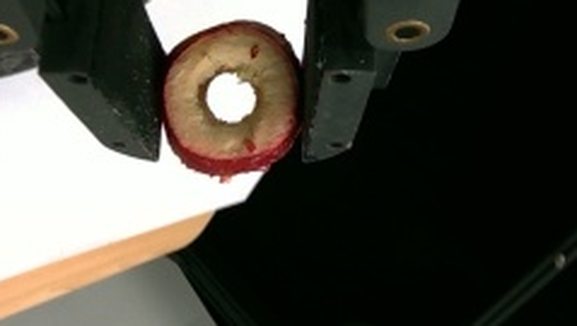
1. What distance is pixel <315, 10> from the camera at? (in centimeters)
approx. 7.8 centimetres
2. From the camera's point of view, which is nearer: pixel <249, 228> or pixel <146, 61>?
pixel <146, 61>
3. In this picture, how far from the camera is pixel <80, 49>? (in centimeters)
approx. 7.4 centimetres
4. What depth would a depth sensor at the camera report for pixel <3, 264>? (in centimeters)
approx. 35.8 centimetres
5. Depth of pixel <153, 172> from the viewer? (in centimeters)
approx. 42.6 centimetres
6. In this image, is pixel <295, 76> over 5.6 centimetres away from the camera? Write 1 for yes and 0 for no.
1
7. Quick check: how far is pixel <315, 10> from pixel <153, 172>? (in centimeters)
approx. 36.8 centimetres
